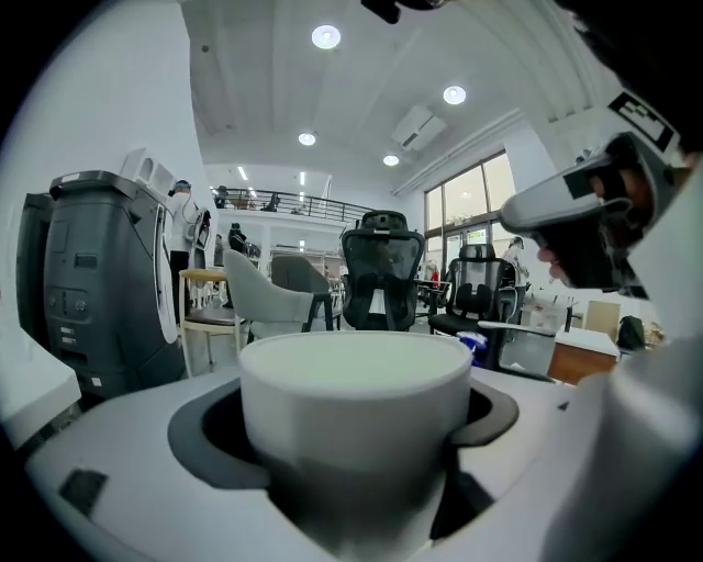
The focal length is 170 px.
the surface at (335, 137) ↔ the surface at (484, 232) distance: 5.45 m
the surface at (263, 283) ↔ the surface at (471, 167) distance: 5.97 m
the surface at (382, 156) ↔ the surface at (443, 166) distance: 2.20 m
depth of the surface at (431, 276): 4.81 m
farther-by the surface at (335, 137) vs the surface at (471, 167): 0.84 m
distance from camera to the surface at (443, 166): 4.07 m
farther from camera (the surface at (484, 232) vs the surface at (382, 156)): The surface at (382, 156)
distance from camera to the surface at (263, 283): 0.53 m
